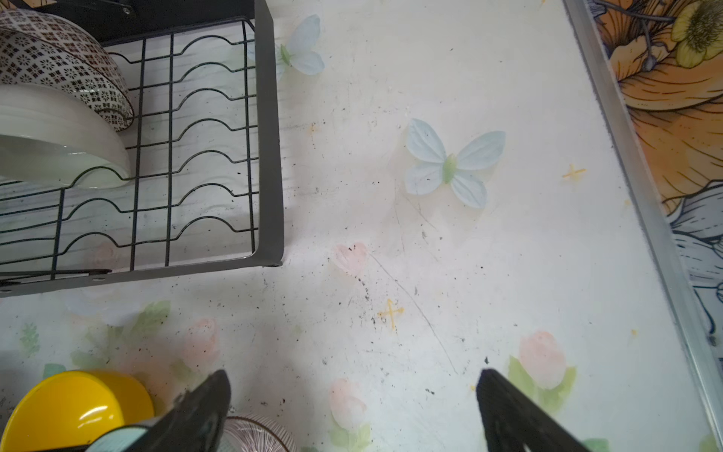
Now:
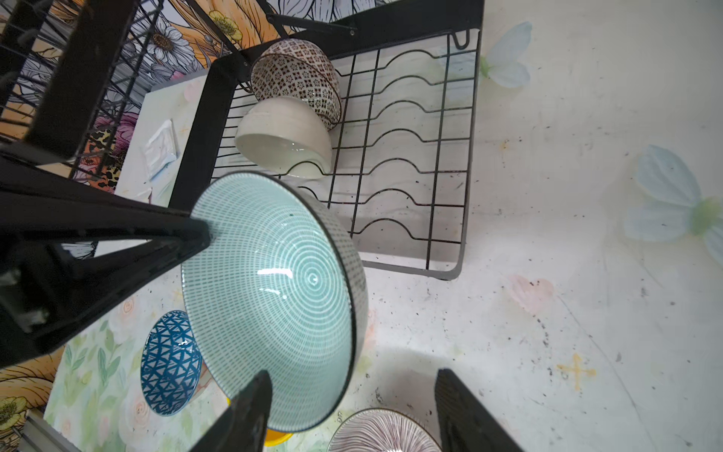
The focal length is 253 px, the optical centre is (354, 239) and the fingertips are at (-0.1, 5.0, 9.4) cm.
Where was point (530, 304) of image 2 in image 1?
[351, 267]
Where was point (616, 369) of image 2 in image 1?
[416, 301]
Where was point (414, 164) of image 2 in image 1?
[226, 154]
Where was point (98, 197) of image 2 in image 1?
out of view
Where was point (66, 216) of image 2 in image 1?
out of view
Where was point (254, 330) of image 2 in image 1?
out of view
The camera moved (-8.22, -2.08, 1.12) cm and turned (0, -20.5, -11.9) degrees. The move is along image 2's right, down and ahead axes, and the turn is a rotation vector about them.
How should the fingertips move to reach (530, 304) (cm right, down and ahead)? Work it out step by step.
Same point in image 1: (351, 267)
Lens distortion: small
Without the rotation = (351, 267) rotated by (0, 20.5, 11.9) degrees = (438, 277)
Disparity in x = 438 − 530 = -92 px
Pixels from centre = 438 − 354 = 84 px
Depth = (focal length × move right − pixels from centre × move ahead) / disparity = (253 × (-8.22) − 84 × 1.12) / (-92) = (-2079.66 − 94.08) / (-92) = -2173.74 / (-92) = 23.6 cm
Right of the camera ≈ 16.4 cm
Down from the camera ≈ 5.7 cm
From the fingertips = (right, down, depth) − fingertips = (16.4, 5.7, 23.6) − (-0.1, 5.0, 9.4) = (16.5, 0.7, 14.2) cm
Is that point where the fingertips would close? no
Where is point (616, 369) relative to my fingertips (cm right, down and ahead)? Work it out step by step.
Same point in image 1: (416, 301)
Lens distortion: small
Without the rotation = (416, 301) rotated by (0, 20.5, 11.9) degrees = (508, 335)
Disparity in x = 508 − 616 = -108 px
Pixels from centre = 508 − 354 = 154 px
Depth = (focal length × move right − pixels from centre × move ahead) / disparity = (253 × (-8.22) − 154 × 1.12) / (-108) = (-2079.66 − 172.48) / (-108) = -2252.14 / (-108) = 20.9 cm
Right of the camera ≈ 21.8 cm
Down from the camera ≈ 9.9 cm
From the fingertips = (right, down, depth) − fingertips = (21.8, 9.9, 20.9) − (-0.1, 5.0, 9.4) = (21.9, 4.9, 11.5) cm
Is that point where the fingertips would close? no
